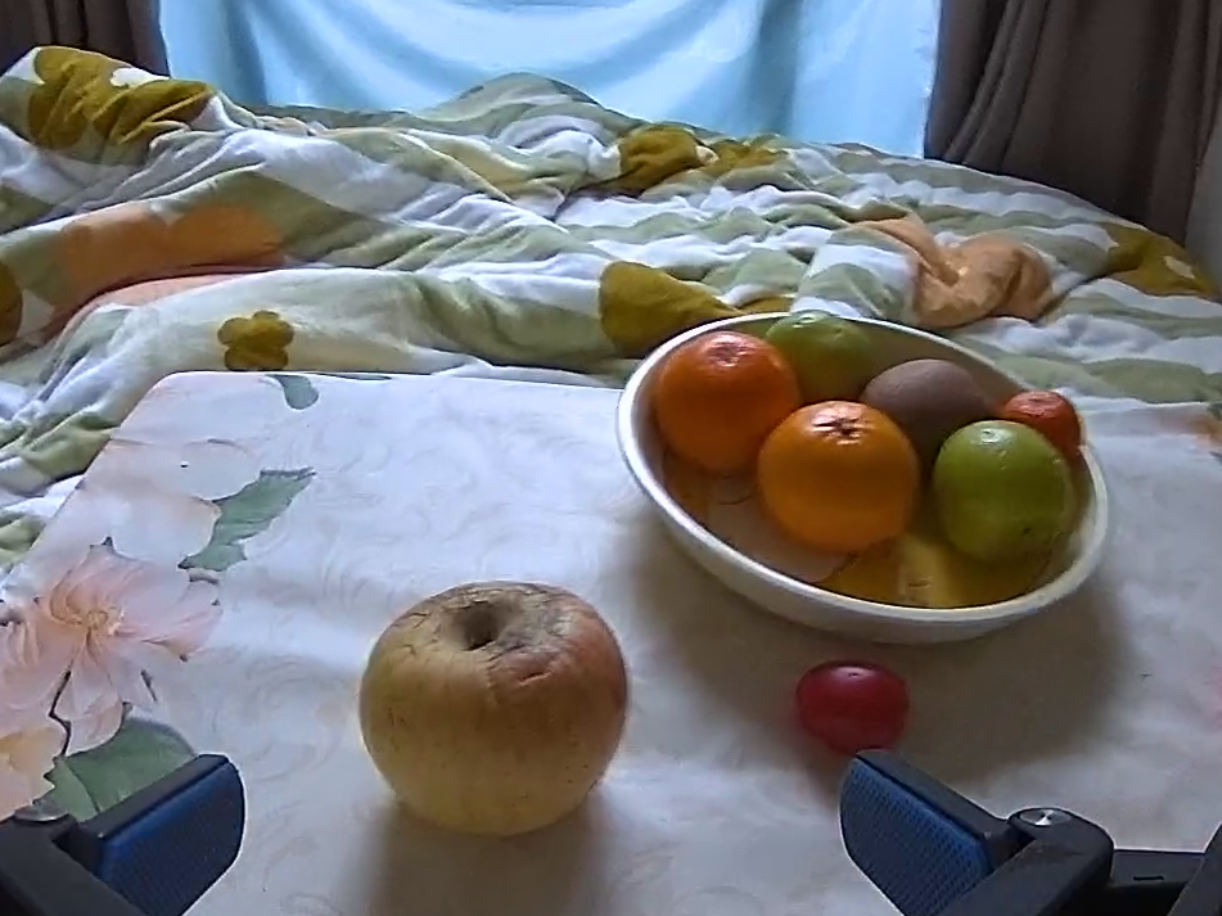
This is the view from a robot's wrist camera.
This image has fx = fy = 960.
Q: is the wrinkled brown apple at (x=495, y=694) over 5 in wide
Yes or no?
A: no
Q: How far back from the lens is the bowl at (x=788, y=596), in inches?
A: 11.3 in
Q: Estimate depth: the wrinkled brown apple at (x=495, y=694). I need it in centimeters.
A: 22.5 cm
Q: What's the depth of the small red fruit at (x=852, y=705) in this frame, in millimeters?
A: 269 mm
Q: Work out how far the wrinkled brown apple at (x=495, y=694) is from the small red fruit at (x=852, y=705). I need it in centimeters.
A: 11.2 cm
